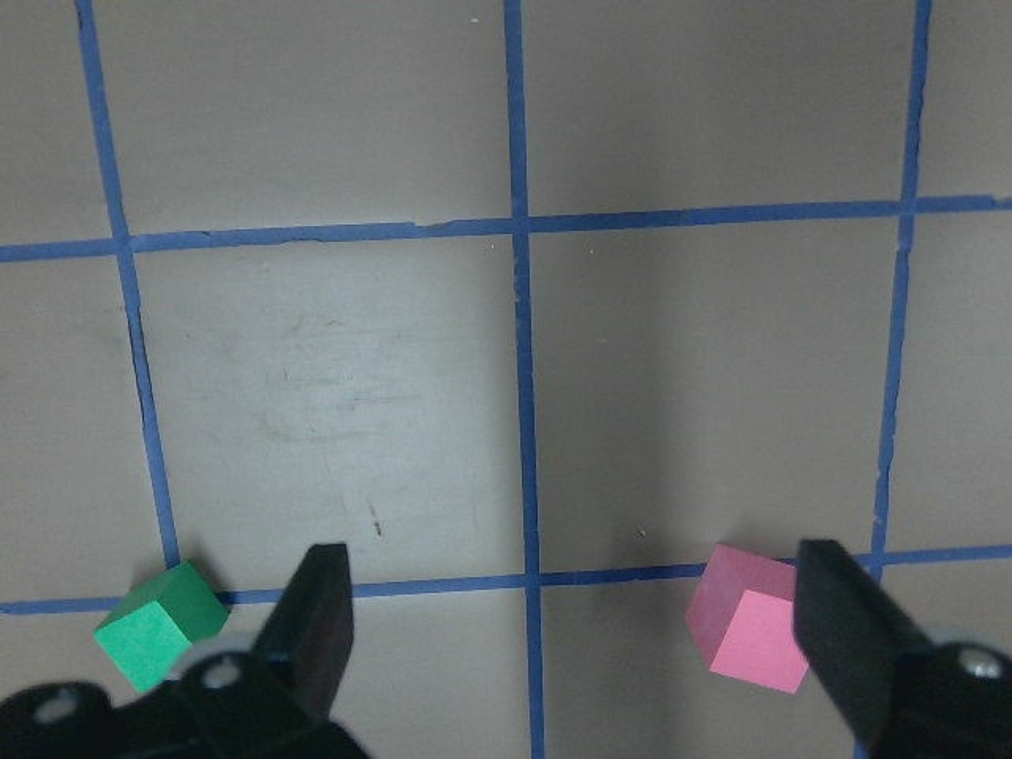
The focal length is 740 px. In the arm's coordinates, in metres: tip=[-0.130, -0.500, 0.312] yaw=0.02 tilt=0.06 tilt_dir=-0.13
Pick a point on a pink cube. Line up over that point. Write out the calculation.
Pink cube: pixel (739, 615)
Going straight down, the gripper lands at: (521, 333)
Gap right in the picture ≈ 0.130 m
Gap up in the picture ≈ -0.169 m
Picture right, in the arm's axes = (cos(yaw), sin(yaw)) = (cos(0.02), sin(0.02)) = (1.000, 0.020)
Picture up, in the arm's axes = (-sin(yaw), cos(yaw)) = (-0.020, 1.000)
Move = gap right · picture right + gap up · picture up = 0.130 · (1.000, 0.020) + (-0.169) · (-0.020, 1.000) = (0.133, -0.166) m
Target = tip + move = (-0.130, -0.500) + (0.133, -0.166) = (0.003, -0.666) m
Distance to move = √(0.133² + (-0.166)²) = 0.213 m
Lined up to begin with (within 0.02 m)? 0.213 ≥ 0.02, so no
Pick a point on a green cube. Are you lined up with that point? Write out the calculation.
Green cube: pixel (174, 609)
Going straight down, the gripper lands at: (521, 333)
Gap right in the picture ≈ -0.218 m
Gap up in the picture ≈ -0.164 m
Picture right, in the arm's axes = (cos(yaw), sin(yaw)) = (cos(0.02), sin(0.02)) = (1.000, 0.020)
Picture up, in the arm's axes = (-sin(yaw), cos(yaw)) = (-0.020, 1.000)
Move = gap right · picture right + gap up · picture up = -0.218 · (1.000, 0.020) + (-0.164) · (-0.020, 1.000) = (-0.215, -0.168) m
Target = tip + move = (-0.130, -0.500) + (-0.215, -0.168) = (-0.345, -0.668) m
Distance to move = √((-0.215)² + (-0.168)²) = 0.273 m
Lined up (within 0.02 m)? 0.273 ≥ 0.02, so no
